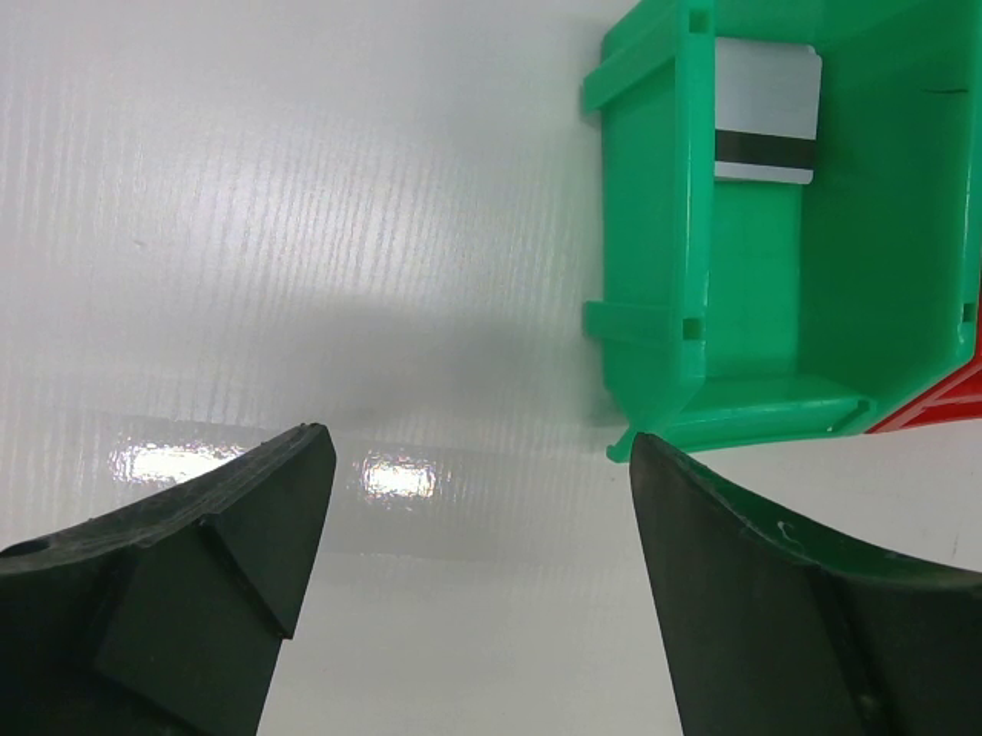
how far sideways is the green bin @ (769, 313) from the tool tip
Answer: 5.0 inches to the right
the depth at the green bin @ (769, 313)?
Answer: 10.7 inches
